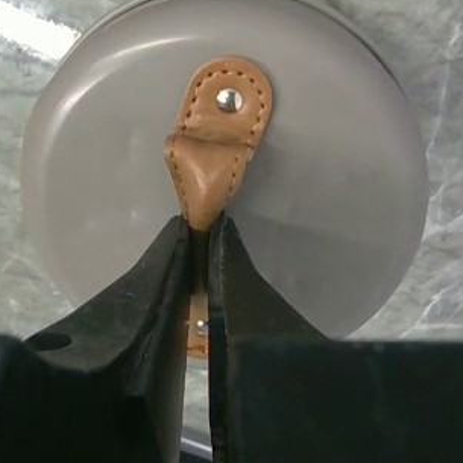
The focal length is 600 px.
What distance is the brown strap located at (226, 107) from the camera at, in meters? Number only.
0.136

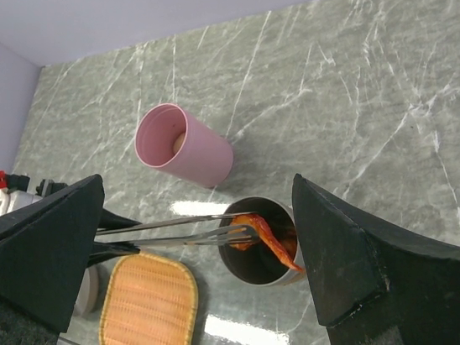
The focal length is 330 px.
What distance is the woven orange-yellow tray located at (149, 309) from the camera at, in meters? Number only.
0.595

